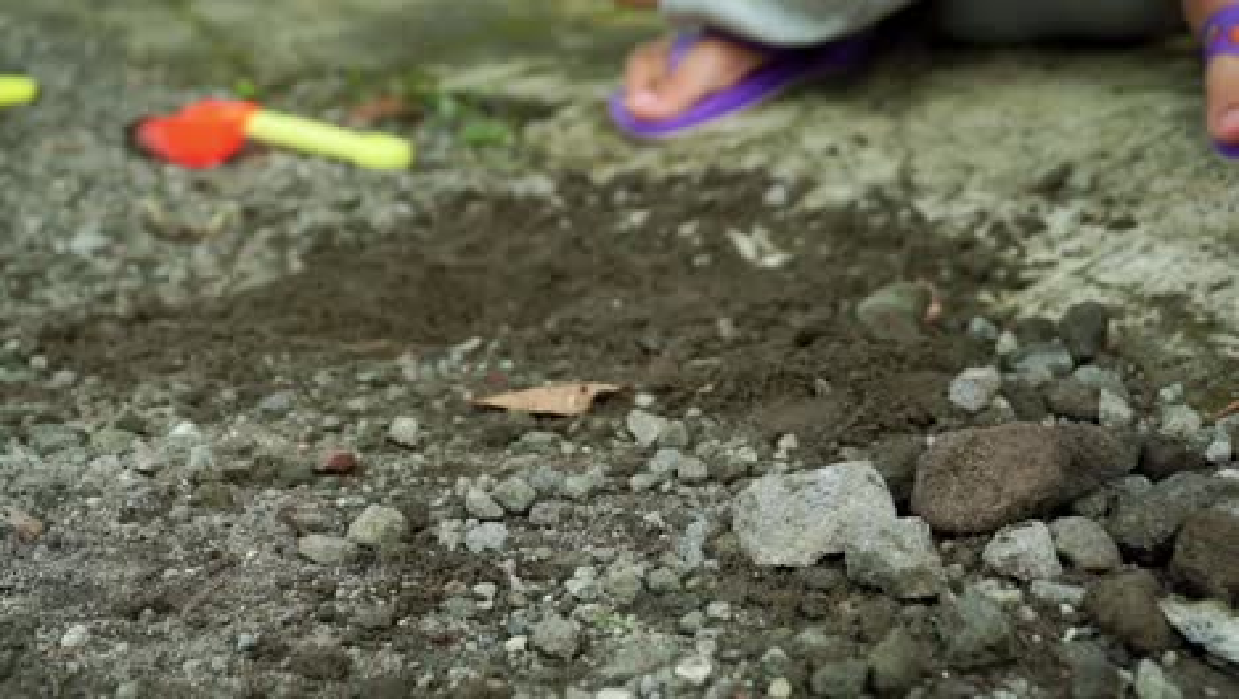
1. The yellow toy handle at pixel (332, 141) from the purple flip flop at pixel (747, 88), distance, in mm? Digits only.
238
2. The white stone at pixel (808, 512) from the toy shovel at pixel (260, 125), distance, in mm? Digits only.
543
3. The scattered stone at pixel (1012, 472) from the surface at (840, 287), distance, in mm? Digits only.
213
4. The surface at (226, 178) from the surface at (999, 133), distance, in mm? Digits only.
435
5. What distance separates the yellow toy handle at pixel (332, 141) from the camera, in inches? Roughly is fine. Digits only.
53
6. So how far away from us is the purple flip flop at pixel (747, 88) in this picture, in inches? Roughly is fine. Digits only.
52
